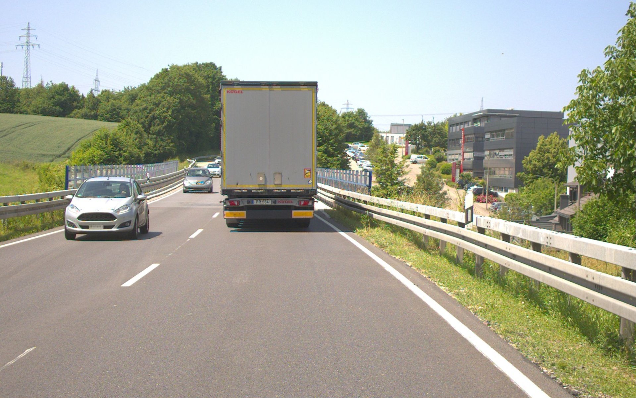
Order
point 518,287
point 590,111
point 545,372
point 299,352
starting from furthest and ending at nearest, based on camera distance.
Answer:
point 590,111
point 518,287
point 299,352
point 545,372

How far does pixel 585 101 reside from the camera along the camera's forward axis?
78.7 ft

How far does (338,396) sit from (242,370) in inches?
50.0

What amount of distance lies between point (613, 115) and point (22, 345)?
52.3ft

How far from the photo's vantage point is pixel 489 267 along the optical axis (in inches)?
708

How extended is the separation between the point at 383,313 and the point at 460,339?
209 cm

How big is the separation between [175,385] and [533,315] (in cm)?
576

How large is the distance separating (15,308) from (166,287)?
2741mm

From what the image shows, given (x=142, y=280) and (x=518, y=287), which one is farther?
(x=142, y=280)

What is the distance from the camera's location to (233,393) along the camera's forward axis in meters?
7.99

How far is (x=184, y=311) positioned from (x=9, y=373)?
4007mm

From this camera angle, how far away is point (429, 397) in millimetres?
7841

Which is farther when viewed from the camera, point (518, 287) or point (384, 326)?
point (518, 287)

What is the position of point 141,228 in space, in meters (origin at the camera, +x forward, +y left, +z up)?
(27.65, 4.26, -0.80)

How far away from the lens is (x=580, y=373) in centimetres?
898

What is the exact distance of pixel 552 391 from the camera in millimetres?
8183

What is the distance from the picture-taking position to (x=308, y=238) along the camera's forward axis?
2705 centimetres

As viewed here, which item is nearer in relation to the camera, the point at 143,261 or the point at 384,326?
the point at 384,326

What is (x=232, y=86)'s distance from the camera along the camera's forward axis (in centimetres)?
2924

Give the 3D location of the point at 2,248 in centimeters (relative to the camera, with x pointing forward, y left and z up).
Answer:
(2339, 646, -109)

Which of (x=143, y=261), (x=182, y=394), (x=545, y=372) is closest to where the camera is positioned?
(x=182, y=394)

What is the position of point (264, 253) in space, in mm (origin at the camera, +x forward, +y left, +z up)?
(22260, 999, -1132)

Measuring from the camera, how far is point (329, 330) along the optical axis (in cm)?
1127
